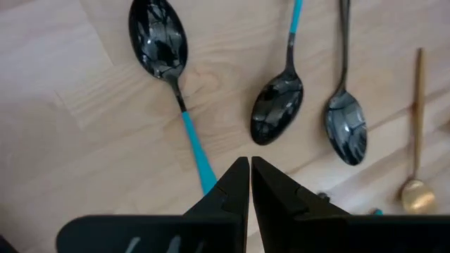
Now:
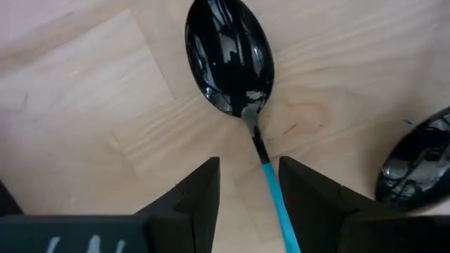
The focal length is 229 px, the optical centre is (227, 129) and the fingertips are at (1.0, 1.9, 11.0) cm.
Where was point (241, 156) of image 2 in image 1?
[167, 109]
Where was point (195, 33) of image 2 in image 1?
[138, 20]
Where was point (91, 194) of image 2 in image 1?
[33, 149]
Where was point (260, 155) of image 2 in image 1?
[181, 108]
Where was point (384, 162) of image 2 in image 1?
[252, 111]
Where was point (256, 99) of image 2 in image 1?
[178, 65]
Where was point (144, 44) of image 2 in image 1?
[87, 21]
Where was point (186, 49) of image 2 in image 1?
[129, 30]
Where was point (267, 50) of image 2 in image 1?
[184, 35]
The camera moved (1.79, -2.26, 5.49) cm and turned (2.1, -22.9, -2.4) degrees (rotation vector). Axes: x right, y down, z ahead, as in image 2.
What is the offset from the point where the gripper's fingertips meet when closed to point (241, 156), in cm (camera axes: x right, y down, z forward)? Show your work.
Same point in image 1: (167, 109)
Lens distortion: small
With the camera's turn undone = (167, 109) rotated by (-2.1, 22.9, 2.4) degrees = (261, 117)
Shift in y = 117 - 156 = -39 px
Pixels from centre = 117 - 129 = -12 px
Depth = (focal length · move down - pixels from centre · move ahead) / shift = (229 · (-2.26) - (-12) · 5.49) / (-39) = (-517.54 - (-65.88)) / (-39) = -451.66 / (-39) = 11.6 cm
Right of the camera = (x - centre x) · depth / focal length = (241 - 227) · 11.6 / 229 = 0.7 cm
Down from the camera = (y - centre y) · depth / focal length = (156 - 129) · 11.6 / 229 = 1.4 cm
Offset = (right, down, depth) - fingertips = (0.7, 1.4, 11.6) - (1.0, 1.9, 11.0) = (-0.3, -0.5, 0.6) cm
Between the fingers? maybe
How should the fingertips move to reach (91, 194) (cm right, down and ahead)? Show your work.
Same point in image 1: (33, 149)
Lens distortion: small
With the camera's turn undone = (33, 149) rotated by (-2.1, 22.9, 2.4) degrees = (154, 148)
Shift in x = 154 - 91 = 63 px
Pixels from centre = 154 - 227 = -73 px
Depth = (focal length · move right - pixels from centre · move ahead) / shift = (229 · 1.79 - (-73) · 5.49) / 63 = (409.91 - (-400.77)) / 63 = 810.68 / 63 = 12.9 cm
Right of the camera = (x - centre x) · depth / focal length = (91 - 227) · 12.9 / 229 = -7.7 cm
Down from the camera = (y - centre y) · depth / focal length = (194 - 129) · 12.9 / 229 = 3.7 cm
Offset = (right, down, depth) - fingertips = (-7.7, 3.7, 12.9) - (1.0, 1.9, 11.0) = (-8.7, 1.8, 1.9) cm
Between the fingers? no
